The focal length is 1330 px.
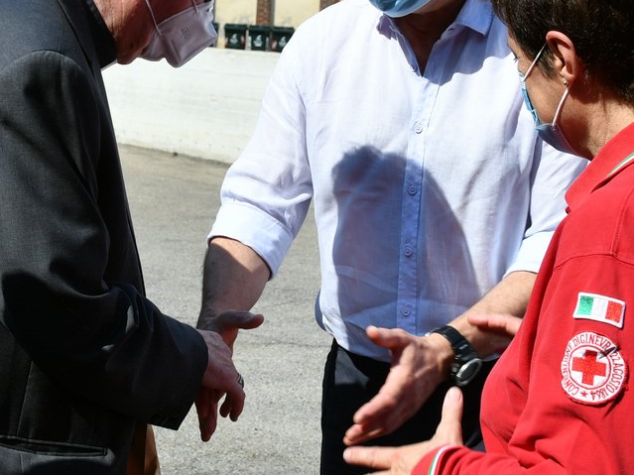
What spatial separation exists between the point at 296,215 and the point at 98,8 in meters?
1.03

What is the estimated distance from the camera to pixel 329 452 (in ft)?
10.6

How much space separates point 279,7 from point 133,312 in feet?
105

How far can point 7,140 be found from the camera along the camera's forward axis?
223 cm

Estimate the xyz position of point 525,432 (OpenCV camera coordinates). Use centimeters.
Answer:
(30, 28, 195)

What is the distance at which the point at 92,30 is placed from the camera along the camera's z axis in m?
2.49

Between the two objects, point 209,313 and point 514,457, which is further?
point 209,313

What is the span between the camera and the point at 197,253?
10.5m

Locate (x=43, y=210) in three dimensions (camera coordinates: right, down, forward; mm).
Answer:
(-459, -45, 2223)

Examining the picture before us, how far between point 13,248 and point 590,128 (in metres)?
0.97

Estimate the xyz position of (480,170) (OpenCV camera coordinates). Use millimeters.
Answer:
(376, -157, 3091)

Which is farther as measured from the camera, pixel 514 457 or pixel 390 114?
pixel 390 114

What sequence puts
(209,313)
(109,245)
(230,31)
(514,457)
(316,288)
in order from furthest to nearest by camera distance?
(230,31) → (316,288) → (209,313) → (109,245) → (514,457)

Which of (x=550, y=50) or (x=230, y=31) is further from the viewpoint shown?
(x=230, y=31)

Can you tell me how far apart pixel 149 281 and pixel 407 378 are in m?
6.79

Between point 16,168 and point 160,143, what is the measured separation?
1471 centimetres

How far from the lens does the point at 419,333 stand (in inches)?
123

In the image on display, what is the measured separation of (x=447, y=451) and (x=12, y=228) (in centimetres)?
80

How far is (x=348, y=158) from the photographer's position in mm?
3207

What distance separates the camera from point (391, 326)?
3158mm

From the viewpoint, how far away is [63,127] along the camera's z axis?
2.27 meters

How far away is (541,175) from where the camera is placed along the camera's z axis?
311 cm

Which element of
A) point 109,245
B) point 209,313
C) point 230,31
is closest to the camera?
point 109,245
